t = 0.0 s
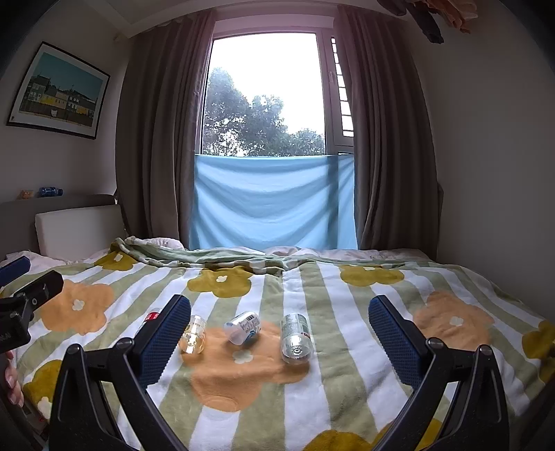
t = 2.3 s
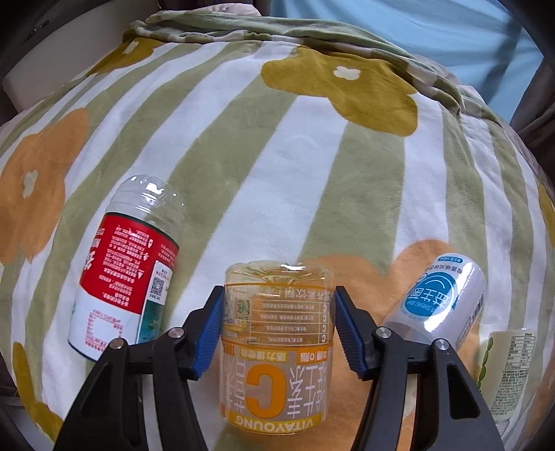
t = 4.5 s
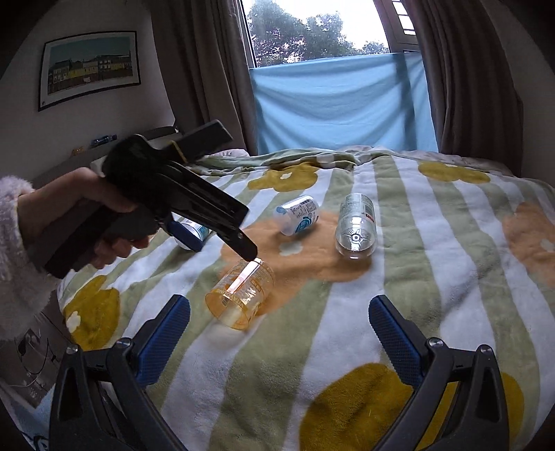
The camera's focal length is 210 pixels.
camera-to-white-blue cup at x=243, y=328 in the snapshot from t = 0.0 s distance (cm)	44
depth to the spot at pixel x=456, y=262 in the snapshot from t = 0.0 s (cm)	87
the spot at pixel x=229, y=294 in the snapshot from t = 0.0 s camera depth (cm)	67
